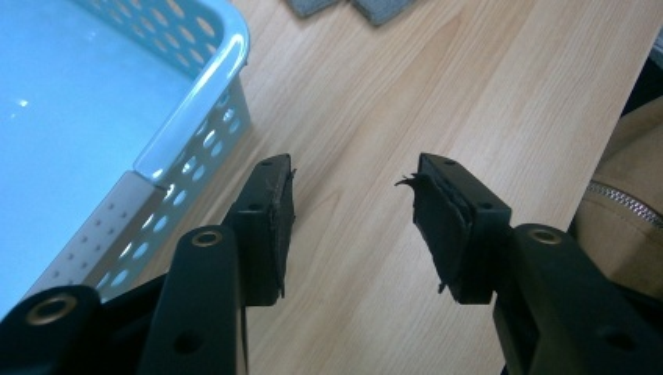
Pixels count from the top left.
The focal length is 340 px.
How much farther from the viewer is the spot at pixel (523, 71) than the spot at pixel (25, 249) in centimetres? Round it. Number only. 4
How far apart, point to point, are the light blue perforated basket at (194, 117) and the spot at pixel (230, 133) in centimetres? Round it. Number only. 6
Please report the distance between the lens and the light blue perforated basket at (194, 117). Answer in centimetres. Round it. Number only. 11
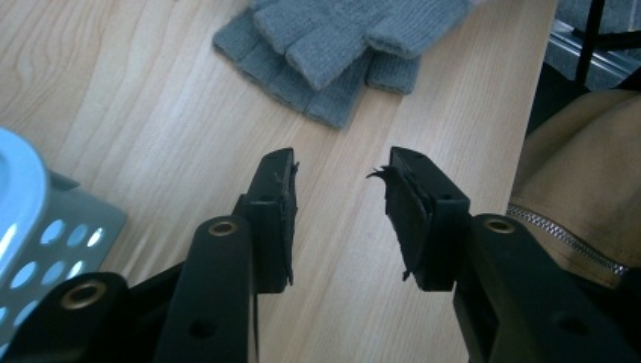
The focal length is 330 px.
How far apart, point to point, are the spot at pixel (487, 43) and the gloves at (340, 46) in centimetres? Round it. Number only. 11
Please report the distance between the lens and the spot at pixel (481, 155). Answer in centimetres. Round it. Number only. 20
